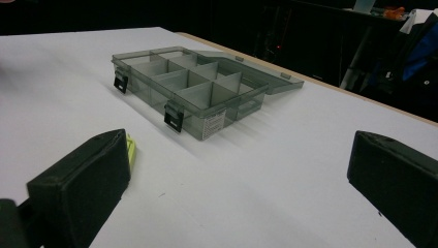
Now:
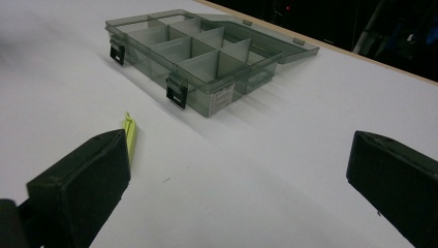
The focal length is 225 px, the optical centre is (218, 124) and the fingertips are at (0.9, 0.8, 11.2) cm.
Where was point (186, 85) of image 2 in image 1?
[182, 111]
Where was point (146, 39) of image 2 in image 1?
[147, 71]
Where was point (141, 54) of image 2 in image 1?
[142, 83]
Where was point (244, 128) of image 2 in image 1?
[235, 151]
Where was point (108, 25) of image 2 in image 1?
[114, 58]
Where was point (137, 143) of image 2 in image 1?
[136, 161]
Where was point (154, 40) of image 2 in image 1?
[155, 72]
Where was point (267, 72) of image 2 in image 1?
[255, 101]
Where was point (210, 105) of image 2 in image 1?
[203, 129]
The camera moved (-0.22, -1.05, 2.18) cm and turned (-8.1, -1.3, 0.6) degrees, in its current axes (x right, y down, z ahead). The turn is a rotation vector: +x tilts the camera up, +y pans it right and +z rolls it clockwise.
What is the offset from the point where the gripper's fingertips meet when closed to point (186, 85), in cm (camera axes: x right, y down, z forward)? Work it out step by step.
Match in image 1: (182, 111)
Lens distortion: small
Without the rotation = (182, 111) rotated by (8.1, 1.3, -0.6) degrees = (186, 79)
Parallax in y = 79 - 85 = -6 px, too small to triangulate
Estimated depth ≈ 21.9 cm
Right of the camera = (x - centre x) * depth / focal length = (186 - 218) * 21.9 / 225 = -3.1 cm
Down from the camera = (y - centre y) * depth / focal length = (85 - 124) * 21.9 / 225 = -3.8 cm
Offset = (right, down, depth) - fingertips = (-3.1, -3.8, 21.9) - (0.9, 0.8, 11.2) = (-4.0, -4.6, 10.7) cm
Between the fingers? no
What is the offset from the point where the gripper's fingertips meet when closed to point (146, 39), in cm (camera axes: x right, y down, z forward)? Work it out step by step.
Match in image 1: (147, 71)
Lens distortion: small
Without the rotation = (147, 71) rotated by (8.1, 1.3, -0.6) degrees = (149, 37)
Parallax in x = 149 - 146 = 3 px, too small to triangulate
Estimated depth ≈ 29.3 cm
Right of the camera = (x - centre x) * depth / focal length = (146 - 218) * 29.3 / 225 = -9.4 cm
Down from the camera = (y - centre y) * depth / focal length = (39 - 124) * 29.3 / 225 = -11.1 cm
Offset = (right, down, depth) - fingertips = (-9.4, -11.1, 29.3) - (0.9, 0.8, 11.2) = (-10.3, -11.9, 18.1) cm
Between the fingers? no
